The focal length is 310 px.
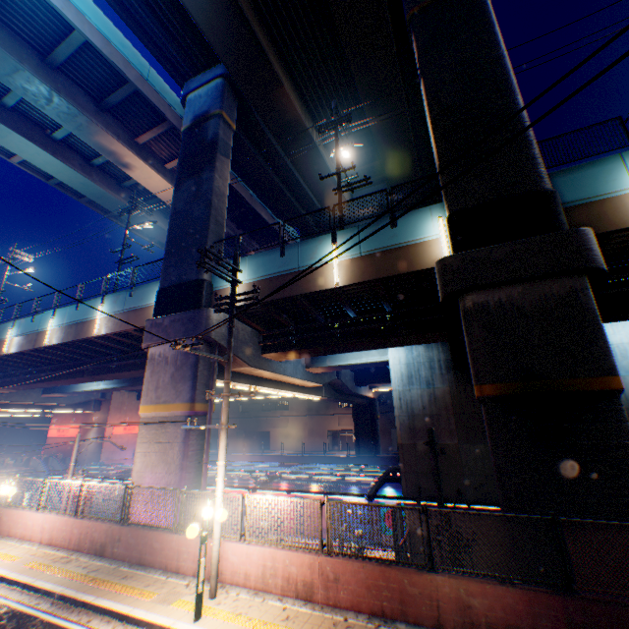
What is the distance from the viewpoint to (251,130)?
22.2m

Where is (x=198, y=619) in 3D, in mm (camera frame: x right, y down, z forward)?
(-2634, 6902, 7113)

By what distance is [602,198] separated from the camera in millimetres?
9625

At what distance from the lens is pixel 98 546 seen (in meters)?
10.9

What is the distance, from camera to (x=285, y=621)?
6.99 metres

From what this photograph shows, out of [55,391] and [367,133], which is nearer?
[367,133]

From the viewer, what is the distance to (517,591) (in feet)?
20.4

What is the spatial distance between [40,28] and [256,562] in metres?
27.2

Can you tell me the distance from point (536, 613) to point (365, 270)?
10.0 metres

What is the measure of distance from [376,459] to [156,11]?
35.8 m

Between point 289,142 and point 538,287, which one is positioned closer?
point 538,287

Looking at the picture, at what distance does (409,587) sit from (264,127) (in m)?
25.4

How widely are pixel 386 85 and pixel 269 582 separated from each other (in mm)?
25114

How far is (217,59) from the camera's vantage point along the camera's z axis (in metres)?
19.7

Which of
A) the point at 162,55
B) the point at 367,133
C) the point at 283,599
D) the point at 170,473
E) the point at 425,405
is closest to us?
the point at 283,599

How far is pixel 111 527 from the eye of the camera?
10906 mm

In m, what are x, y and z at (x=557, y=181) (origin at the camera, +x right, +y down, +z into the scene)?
(7.96, -4.36, 10.29)

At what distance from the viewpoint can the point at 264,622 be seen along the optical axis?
22.9ft

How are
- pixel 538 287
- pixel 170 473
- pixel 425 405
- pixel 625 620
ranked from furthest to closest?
pixel 425 405 > pixel 170 473 > pixel 538 287 > pixel 625 620

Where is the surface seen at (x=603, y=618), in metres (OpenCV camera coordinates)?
(5.19, 5.46, 5.64)

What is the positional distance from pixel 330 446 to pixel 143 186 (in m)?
46.2

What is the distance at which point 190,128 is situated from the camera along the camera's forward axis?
19438mm
